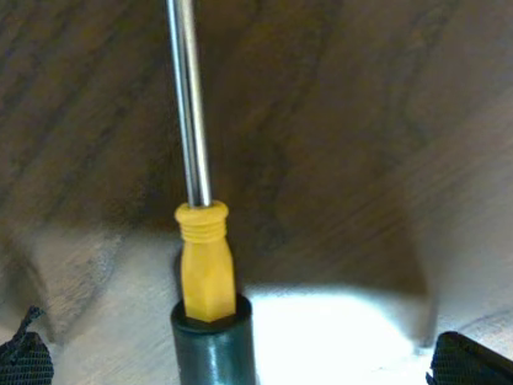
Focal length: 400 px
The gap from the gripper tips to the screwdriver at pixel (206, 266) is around 1 in.
